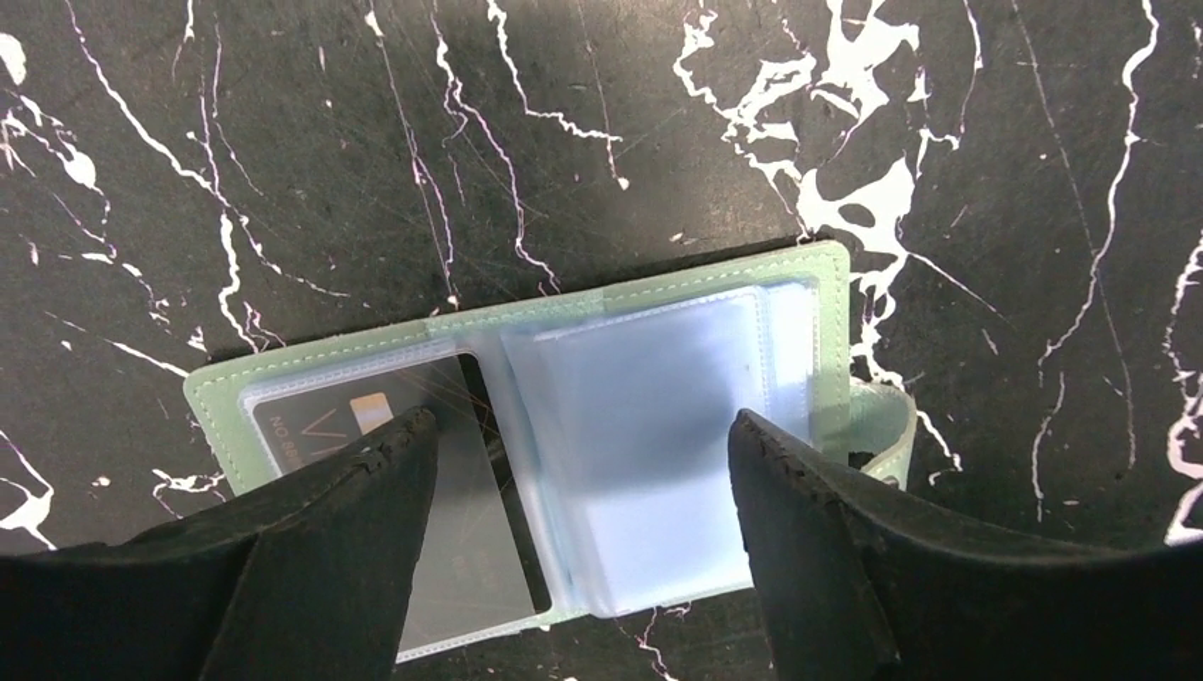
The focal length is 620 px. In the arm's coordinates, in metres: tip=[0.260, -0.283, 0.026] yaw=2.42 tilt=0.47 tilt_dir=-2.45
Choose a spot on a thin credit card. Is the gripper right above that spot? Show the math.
Thin credit card: at (478, 575)
Spot straight below the gripper: (579, 411)
Error right in the picture ≈ -0.028 m
Error up in the picture ≈ -0.051 m
Picture right, in the arm's axes = (cos(yaw), sin(yaw)) = (cos(2.42), sin(2.42)) = (-0.751, 0.661)
Picture up, in the arm's axes = (-sin(yaw), cos(yaw)) = (-0.661, -0.751)
Move = error right * picture right + error up * picture up = -0.028 * (-0.751, 0.661) + (-0.051) * (-0.661, -0.751) = (0.055, 0.020) m
Target = tip + move = (0.260, -0.283) + (0.055, 0.020) = (0.315, -0.263) m
Distance to move = sqrt(0.055^2 + 0.020^2) = 0.059 m
Lined up (within 0.02 m)? 0.059 >= 0.02, so no
